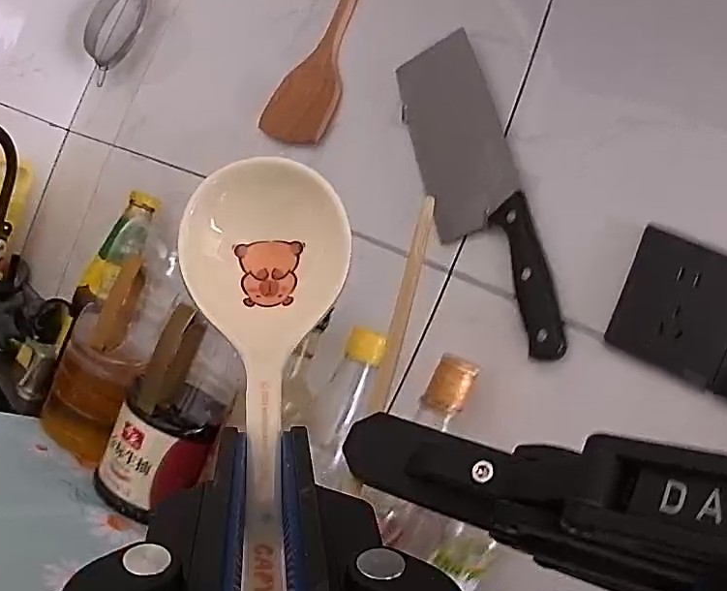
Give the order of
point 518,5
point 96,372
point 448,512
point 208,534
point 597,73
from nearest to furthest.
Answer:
1. point 208,534
2. point 448,512
3. point 597,73
4. point 518,5
5. point 96,372

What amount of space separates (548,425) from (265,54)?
0.52 meters

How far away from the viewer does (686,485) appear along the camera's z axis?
0.09 meters

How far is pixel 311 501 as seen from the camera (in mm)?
94

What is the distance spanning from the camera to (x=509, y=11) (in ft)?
1.60

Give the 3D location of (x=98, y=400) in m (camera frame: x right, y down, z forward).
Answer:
(-0.259, 0.105, 0.542)

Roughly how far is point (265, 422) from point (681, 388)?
336 millimetres

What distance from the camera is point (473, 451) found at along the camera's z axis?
5.48 inches

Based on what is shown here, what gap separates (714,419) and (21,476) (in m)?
0.56

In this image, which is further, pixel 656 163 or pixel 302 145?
pixel 302 145

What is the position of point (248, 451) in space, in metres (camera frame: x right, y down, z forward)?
(-0.024, 0.033, 0.121)

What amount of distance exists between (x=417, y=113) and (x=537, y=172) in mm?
125

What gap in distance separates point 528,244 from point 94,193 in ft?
2.22

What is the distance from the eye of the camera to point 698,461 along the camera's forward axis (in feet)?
0.30

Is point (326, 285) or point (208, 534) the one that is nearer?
point (208, 534)

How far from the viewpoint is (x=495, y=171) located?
1.497 ft

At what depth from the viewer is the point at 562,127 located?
444 millimetres

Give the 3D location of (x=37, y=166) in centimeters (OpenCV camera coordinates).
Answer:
(-56.9, -23.3, 92.6)

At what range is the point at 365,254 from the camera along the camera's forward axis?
1.735 feet

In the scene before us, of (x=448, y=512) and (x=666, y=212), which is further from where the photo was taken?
(x=666, y=212)

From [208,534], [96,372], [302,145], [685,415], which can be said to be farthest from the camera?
[302,145]

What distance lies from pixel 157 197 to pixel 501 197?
469 mm

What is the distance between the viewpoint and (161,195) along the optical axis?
2.381ft
